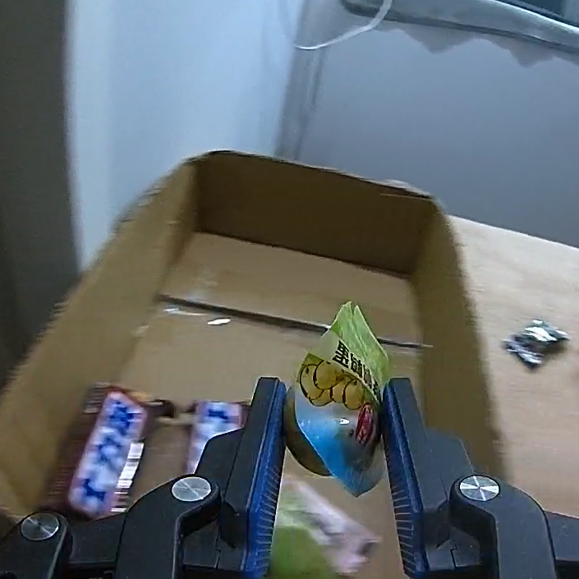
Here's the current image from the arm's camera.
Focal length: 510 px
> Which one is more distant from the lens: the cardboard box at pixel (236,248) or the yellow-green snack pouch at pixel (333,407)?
The cardboard box
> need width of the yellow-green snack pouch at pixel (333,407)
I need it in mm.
20 mm
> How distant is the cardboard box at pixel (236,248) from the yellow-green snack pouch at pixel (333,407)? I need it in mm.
248 mm
